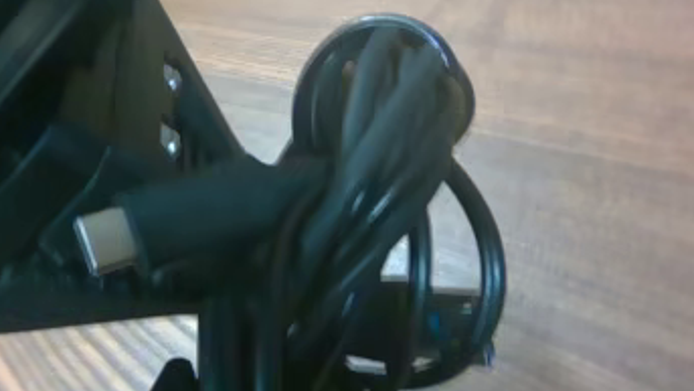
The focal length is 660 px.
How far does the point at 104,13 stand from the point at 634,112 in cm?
24.7

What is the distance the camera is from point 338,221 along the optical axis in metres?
0.094

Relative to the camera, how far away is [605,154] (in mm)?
274

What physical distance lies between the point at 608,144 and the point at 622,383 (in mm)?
97

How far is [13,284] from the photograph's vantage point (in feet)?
0.336

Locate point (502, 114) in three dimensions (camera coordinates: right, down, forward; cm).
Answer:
(6.8, -3.7, 30.5)

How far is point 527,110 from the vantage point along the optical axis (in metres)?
0.302

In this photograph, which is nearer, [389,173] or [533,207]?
[389,173]

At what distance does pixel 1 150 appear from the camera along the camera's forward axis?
9.0 cm

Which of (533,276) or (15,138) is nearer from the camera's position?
(15,138)

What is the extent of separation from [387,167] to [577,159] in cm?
20.1

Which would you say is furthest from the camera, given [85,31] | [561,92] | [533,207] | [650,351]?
[561,92]

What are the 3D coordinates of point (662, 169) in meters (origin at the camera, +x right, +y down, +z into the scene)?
(0.114, -0.010, 0.261)

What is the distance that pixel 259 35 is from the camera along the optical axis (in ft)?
1.384

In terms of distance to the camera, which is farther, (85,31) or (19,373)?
(19,373)

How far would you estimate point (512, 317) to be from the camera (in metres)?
0.245

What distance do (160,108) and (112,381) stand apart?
0.208 meters

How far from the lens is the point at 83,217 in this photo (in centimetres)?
9.0

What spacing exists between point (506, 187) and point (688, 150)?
6.4 cm

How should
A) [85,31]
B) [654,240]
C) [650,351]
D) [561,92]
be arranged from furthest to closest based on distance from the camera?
1. [561,92]
2. [654,240]
3. [650,351]
4. [85,31]

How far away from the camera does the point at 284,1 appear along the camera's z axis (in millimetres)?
439

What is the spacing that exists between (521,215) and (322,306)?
0.618 ft

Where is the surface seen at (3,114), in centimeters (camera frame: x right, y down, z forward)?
(-4.8, -1.1, 8.5)
